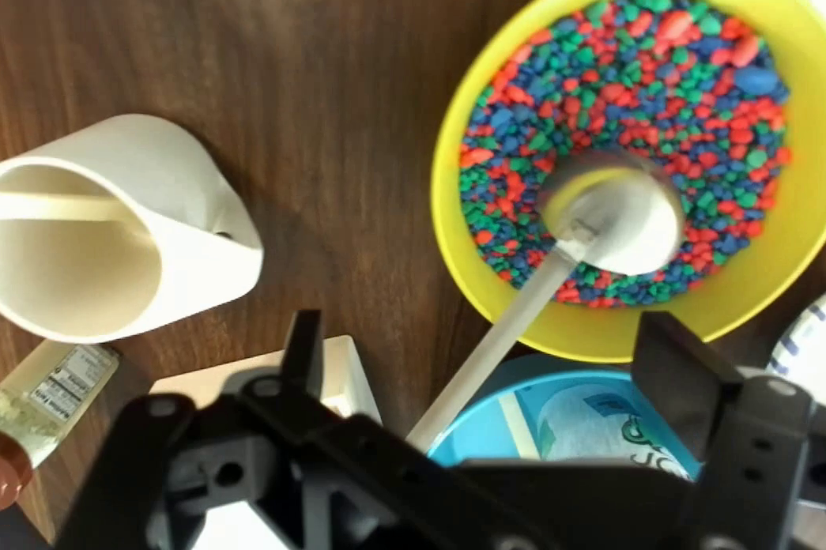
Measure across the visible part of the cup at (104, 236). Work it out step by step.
Real size ≈ 8.3 cm
Endpoints: (64, 137), (142, 331)
Apparent size = √((142 - 64)² + (331 - 137)²) = 209 px
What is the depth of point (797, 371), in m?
0.319
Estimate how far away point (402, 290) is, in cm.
34.3
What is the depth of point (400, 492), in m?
0.080
